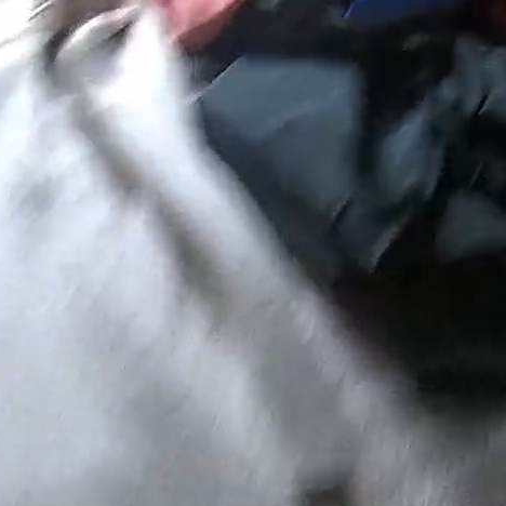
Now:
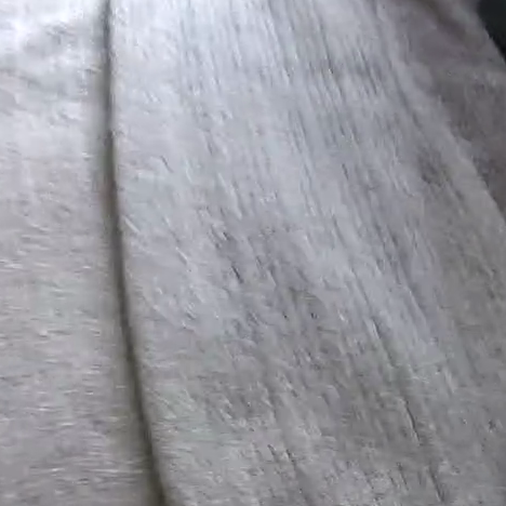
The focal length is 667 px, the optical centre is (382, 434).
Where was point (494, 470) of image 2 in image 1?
out of view
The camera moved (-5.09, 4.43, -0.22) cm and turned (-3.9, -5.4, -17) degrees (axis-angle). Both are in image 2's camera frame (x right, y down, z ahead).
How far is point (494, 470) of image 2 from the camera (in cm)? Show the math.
Match in image 1: out of view, so can't triangulate
Estimated depth ≈ 16.3 cm
